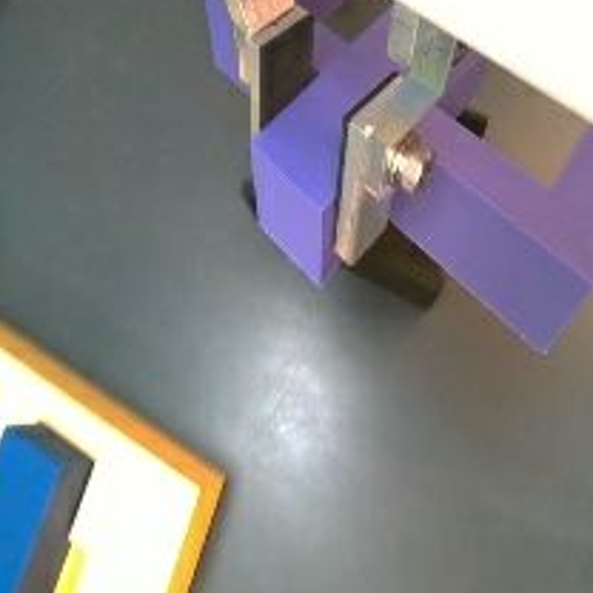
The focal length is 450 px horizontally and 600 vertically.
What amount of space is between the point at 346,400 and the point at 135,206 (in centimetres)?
18.2

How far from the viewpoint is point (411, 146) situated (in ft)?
0.389

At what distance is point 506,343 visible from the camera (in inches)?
10.84

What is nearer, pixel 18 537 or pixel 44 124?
pixel 18 537

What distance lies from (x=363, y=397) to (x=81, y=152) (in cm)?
24.9

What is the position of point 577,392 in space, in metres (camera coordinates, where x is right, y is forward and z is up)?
(0.166, 0.266, -0.042)

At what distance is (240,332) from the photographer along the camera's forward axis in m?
0.298

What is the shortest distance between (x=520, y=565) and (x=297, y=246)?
0.682 feet

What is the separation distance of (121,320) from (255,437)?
0.372 ft

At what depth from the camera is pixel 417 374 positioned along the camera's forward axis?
11.03 inches

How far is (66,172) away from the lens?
333mm

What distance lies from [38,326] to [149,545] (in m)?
0.161

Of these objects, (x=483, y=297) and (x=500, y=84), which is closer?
(x=483, y=297)

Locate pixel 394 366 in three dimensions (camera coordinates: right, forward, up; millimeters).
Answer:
(62, 283, -33)

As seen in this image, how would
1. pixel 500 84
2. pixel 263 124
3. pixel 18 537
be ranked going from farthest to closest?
1. pixel 500 84
2. pixel 18 537
3. pixel 263 124

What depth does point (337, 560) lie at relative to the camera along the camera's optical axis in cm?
27.2

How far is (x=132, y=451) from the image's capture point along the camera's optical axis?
243mm

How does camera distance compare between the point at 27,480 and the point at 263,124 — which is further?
the point at 27,480

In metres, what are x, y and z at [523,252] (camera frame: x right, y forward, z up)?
(0.069, 0.136, 0.010)

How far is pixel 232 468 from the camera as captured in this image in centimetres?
28.7

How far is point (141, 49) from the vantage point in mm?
338

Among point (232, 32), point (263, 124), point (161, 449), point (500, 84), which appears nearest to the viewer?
point (263, 124)

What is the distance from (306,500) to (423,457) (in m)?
0.074
